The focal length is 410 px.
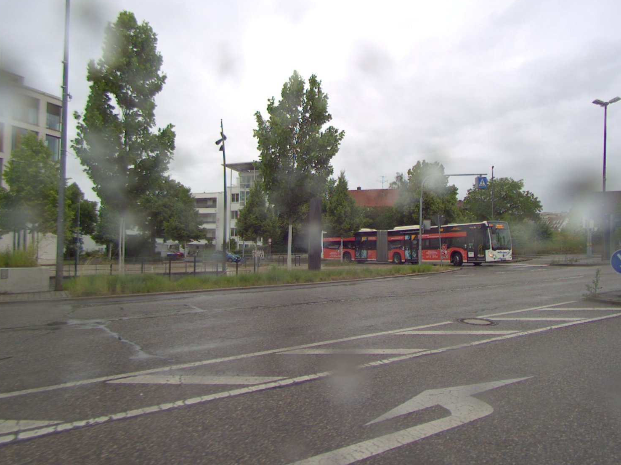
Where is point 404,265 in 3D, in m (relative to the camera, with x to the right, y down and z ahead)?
(4.32, 1.48, 19.24)

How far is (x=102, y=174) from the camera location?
39.1ft

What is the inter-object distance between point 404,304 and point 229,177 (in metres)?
69.5

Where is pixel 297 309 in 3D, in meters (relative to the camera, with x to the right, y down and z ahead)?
(-0.28, 1.50, 8.40)

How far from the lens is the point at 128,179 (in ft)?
39.2

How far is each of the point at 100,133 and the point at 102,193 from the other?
1841 millimetres

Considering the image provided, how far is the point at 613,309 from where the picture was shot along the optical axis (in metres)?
8.66

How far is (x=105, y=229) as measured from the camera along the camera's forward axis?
46387mm

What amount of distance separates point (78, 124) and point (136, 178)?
237 cm

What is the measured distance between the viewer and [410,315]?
26.1 ft

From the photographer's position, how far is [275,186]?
16.5m

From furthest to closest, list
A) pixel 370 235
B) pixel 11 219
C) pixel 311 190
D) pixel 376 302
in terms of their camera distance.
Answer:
1. pixel 370 235
2. pixel 11 219
3. pixel 311 190
4. pixel 376 302

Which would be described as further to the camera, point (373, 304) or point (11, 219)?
point (11, 219)

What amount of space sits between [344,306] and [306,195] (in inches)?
351

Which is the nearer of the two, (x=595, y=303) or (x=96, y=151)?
(x=595, y=303)

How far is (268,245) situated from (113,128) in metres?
47.4

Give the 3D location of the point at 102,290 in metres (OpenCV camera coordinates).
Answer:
(-5.33, 1.41, 10.47)

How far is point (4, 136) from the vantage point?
3927 cm

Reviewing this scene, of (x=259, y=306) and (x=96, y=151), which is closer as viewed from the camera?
(x=259, y=306)

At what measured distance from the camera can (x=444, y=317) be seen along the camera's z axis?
753 centimetres

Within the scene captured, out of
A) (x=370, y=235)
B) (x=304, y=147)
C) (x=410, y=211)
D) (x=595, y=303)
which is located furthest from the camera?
(x=410, y=211)

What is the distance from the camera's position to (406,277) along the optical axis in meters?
15.4

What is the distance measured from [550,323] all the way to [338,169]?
28851mm
